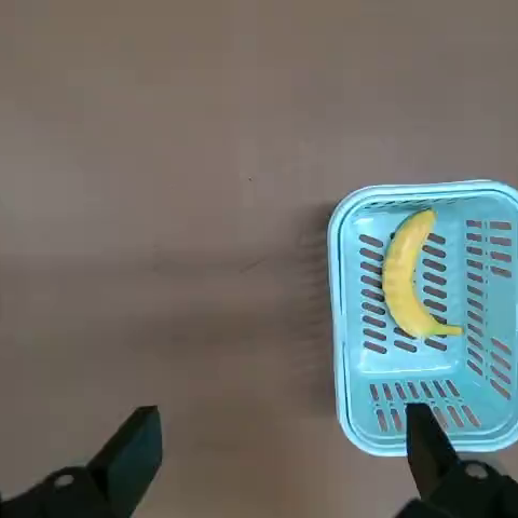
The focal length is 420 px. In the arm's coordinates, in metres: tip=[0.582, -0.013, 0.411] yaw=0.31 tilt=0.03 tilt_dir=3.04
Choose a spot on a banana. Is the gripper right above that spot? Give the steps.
Banana: at (410, 313)
Spot straight below the gripper: (311, 270)
Gap right in the picture ≈ 0.126 m
Gap up in the picture ≈ -0.051 m
Picture right, in the arm's axes = (cos(yaw), sin(yaw)) = (cos(0.31), sin(0.31)) = (0.952, 0.305)
Picture up, in the arm's axes = (-sin(yaw), cos(yaw)) = (-0.305, 0.952)
Move = gap right × picture right + gap up × picture up = 0.126 × (0.952, 0.305) + (-0.051) × (-0.305, 0.952) = (0.136, -0.010) m
Goal = tip + move = (0.582, -0.013) + (0.136, -0.010) = (0.718, -0.023) m
Distance to move = √(0.136² + (-0.010)²) = 0.136 m
Lined up (within 0.02 m)? 0.136 ≥ 0.02, so no
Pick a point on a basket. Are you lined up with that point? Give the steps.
Basket: at (475, 277)
Spot straight below the gripper: (311, 270)
Gap right in the picture ≈ 0.201 m
Gap up in the picture ≈ -0.005 m
Picture right, in the arm's axes = (cos(yaw), sin(yaw)) = (cos(0.31), sin(0.31)) = (0.952, 0.305)
Picture up, in the arm's axes = (-sin(yaw), cos(yaw)) = (-0.305, 0.952)
Move = gap right × picture right + gap up × picture up = 0.201 × (0.952, 0.305) + (-0.005) × (-0.305, 0.952) = (0.193, 0.057) m
Goal = tip + move = (0.582, -0.013) + (0.193, 0.057) = (0.775, 0.044) m
Distance to move = √(0.193² + 0.057²) = 0.201 m
Lined up (within 0.02 m)? 0.201 ≥ 0.02, so no
